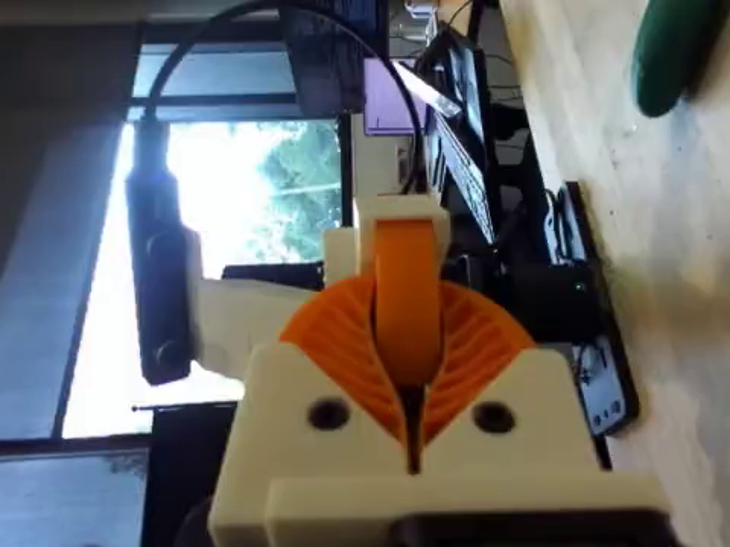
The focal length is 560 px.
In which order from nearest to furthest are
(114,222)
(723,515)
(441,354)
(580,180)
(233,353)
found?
(441,354) < (723,515) < (233,353) < (580,180) < (114,222)

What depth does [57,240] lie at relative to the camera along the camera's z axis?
2.598 m

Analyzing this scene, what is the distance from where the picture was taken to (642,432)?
0.363m

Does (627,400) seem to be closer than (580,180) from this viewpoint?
Yes

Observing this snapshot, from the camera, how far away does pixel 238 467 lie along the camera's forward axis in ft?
0.347

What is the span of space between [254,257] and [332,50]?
4.443ft

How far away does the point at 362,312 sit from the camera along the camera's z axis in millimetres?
147

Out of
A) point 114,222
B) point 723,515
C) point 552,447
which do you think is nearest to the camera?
point 552,447

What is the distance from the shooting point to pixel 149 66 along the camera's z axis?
3.127 meters

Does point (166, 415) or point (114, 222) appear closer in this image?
point (166, 415)

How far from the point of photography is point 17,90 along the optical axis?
2973mm

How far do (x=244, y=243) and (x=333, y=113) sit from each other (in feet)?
3.536

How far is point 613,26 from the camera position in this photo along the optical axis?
38.0 cm

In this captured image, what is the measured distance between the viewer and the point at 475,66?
0.756 meters

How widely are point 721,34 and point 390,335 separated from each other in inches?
9.73

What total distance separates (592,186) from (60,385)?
7.850 ft

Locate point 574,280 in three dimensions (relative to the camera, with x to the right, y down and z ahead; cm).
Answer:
(16.0, 0.5, 41.7)

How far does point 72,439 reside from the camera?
85.77 inches

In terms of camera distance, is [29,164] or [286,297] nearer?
[286,297]

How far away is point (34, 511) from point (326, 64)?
1.895 meters

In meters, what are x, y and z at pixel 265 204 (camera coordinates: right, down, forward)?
(-0.537, -0.376, 3.043)

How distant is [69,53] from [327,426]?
359.8 centimetres

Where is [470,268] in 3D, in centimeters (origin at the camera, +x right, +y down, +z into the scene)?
(7.3, -0.4, 38.1)
